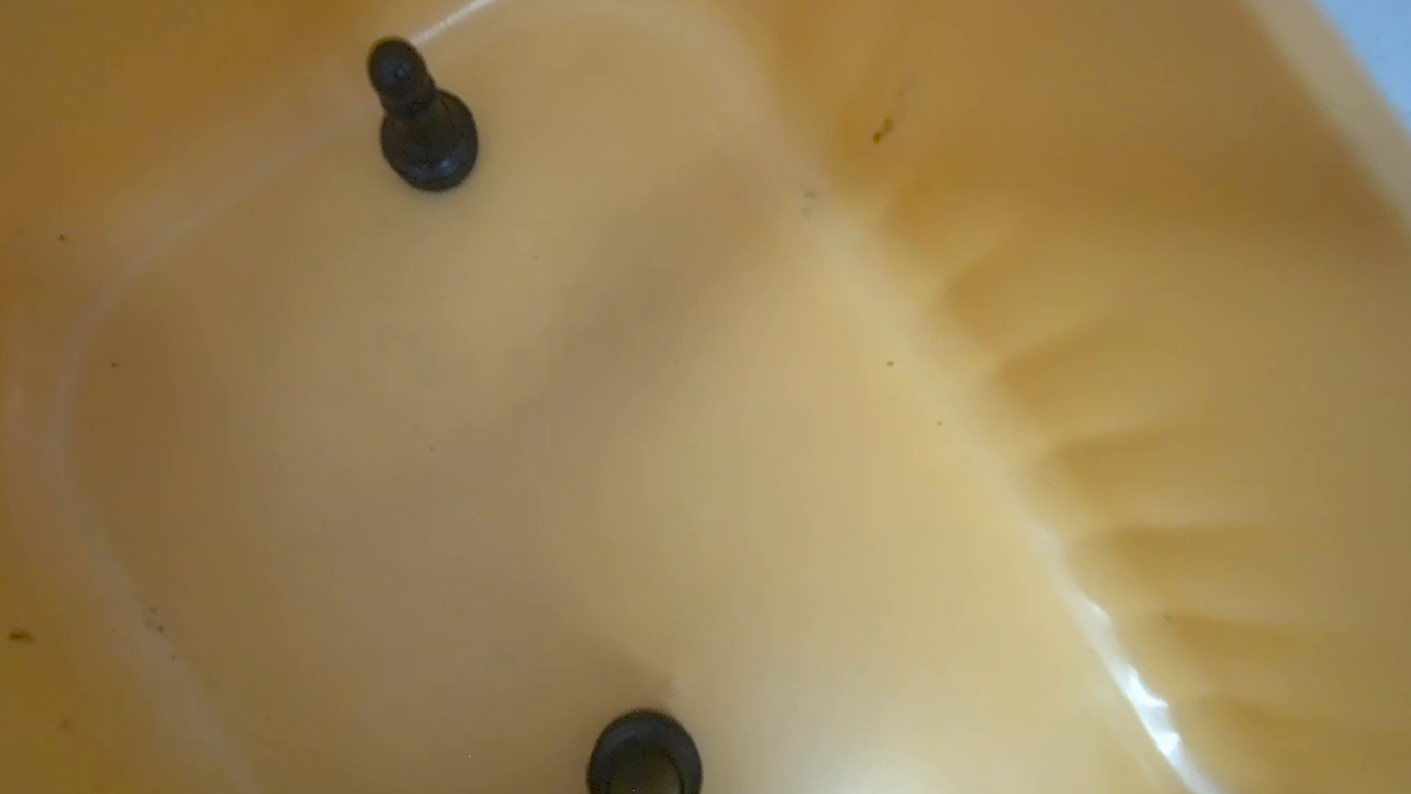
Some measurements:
<question>With the camera turning rightward, would whatever is at the centre of the current view leave the shot earlier or later than the black pawn?</question>
<answer>later</answer>
<question>Would lifting the black pawn straight up in the picture leave it on the right side of the image?</question>
<answer>no</answer>
<question>In the picture, is moving to the yellow tray at (1086, 177) from the centre a move towards or away from the right edge?</question>
<answer>towards</answer>
